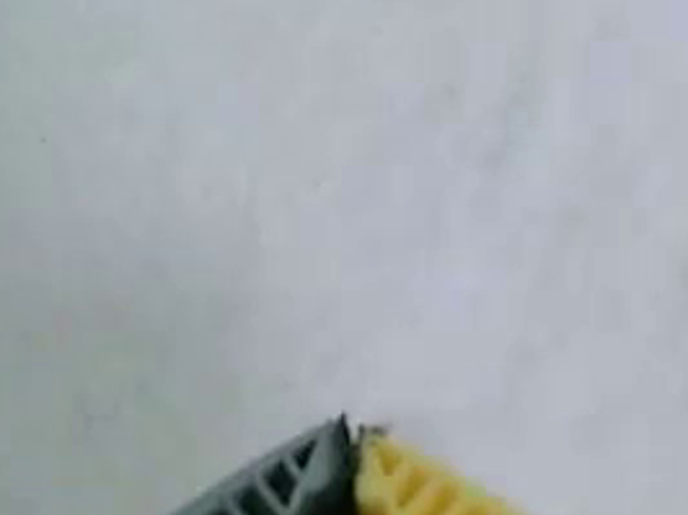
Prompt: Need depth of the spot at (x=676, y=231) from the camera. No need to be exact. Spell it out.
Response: Two hundred two millimetres

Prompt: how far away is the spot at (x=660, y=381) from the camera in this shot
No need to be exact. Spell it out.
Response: One hundred ninety-two millimetres

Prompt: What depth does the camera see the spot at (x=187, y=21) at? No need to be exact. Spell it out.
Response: Two hundred twenty millimetres

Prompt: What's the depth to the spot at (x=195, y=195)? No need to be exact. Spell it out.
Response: Two hundred six millimetres

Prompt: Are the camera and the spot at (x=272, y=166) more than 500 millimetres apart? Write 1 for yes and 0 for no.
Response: 0

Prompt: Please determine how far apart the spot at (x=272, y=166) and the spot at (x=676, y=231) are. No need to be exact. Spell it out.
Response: Seventy-two millimetres

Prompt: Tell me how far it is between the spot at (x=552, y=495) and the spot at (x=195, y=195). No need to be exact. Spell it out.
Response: Eighty millimetres

